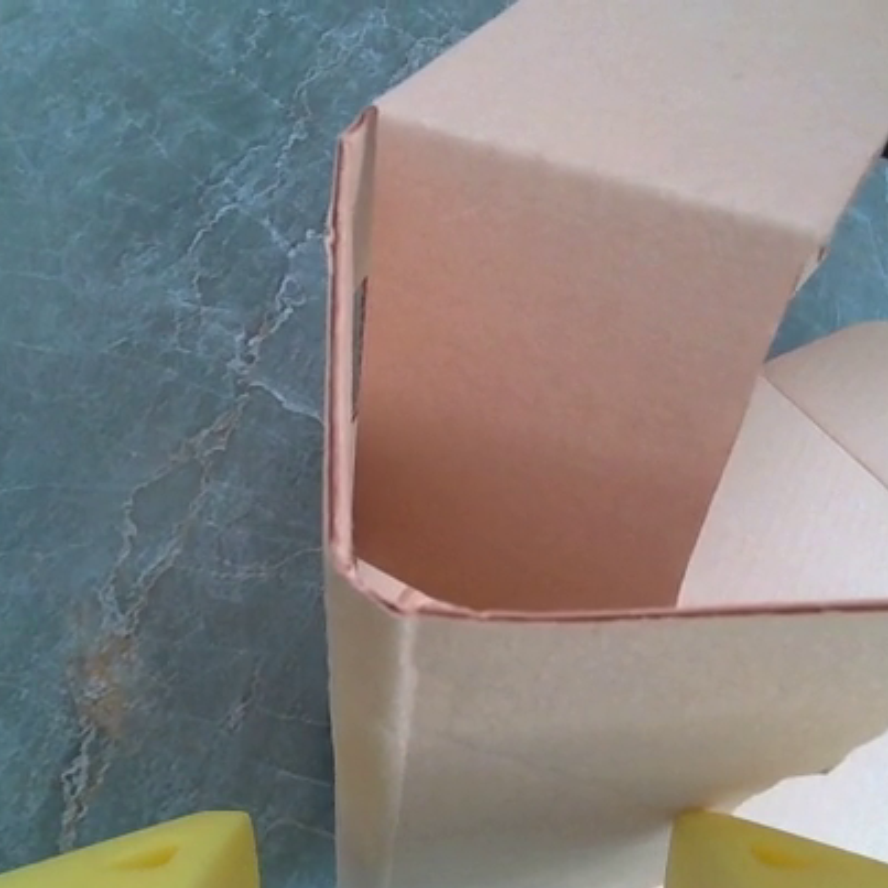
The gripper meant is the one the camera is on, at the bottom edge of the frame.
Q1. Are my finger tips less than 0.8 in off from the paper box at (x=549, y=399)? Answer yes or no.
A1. No

